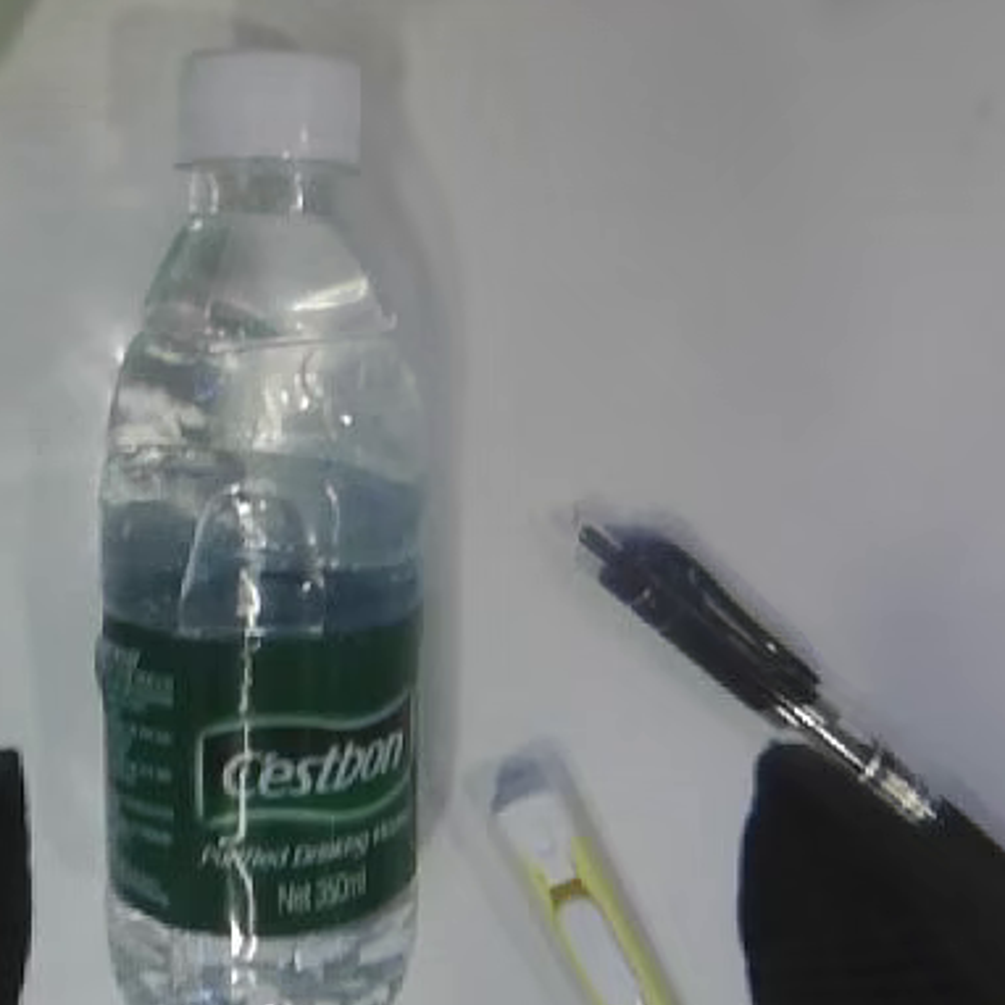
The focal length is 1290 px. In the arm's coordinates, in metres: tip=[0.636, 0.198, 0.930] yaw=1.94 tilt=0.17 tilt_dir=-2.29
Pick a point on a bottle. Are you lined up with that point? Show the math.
Bottle: at (264, 469)
Going straight down, the gripper lands at: (431, 526)
Error right in the picture: about -0.027 m
Error up in the picture: about 0.015 m
Picture right, in the arm's axes = (cos(yaw), sin(yaw)) = (cos(1.94), sin(1.94)) = (-0.361, 0.933)
Picture up, in the arm's axes = (-sin(yaw), cos(yaw)) = (-0.933, -0.361)
Move = error right * picture right + error up * picture up = -0.027 * (-0.361, 0.933) + 0.015 * (-0.933, -0.361) = (-0.004, -0.031) m
Target = tip + move = (0.636, 0.198) + (-0.004, -0.031) = (0.632, 0.167) m
Length of the move = sqrt((-0.004)^2 + (-0.031)^2) = 0.031 m
Lined up (within 0.02 m)? 0.031 >= 0.02, so no
